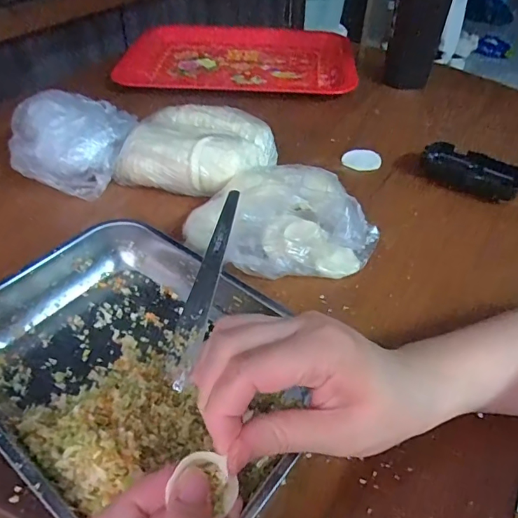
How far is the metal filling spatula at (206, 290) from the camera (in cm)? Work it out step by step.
Edges: (230, 191), (176, 392)
Actual size ~ 16.4 cm
Apparent size = sqrt((230 - 176)**2 + (392 - 191)**2) = 208 px
Focal length ~ 460 px
Depth = focal length * actual size / apparent size = 460 * 16.4 / 208 = 36.3 cm
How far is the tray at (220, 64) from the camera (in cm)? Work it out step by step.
Edges: (112, 69), (358, 79)
Actual size ~ 41.7 cm
Apparent size = sqrt((358 - 112)**2 + (79 - 69)**2) = 246 px
Depth = focal length * actual size / apparent size = 460 * 41.7 / 246 = 78.0 cm
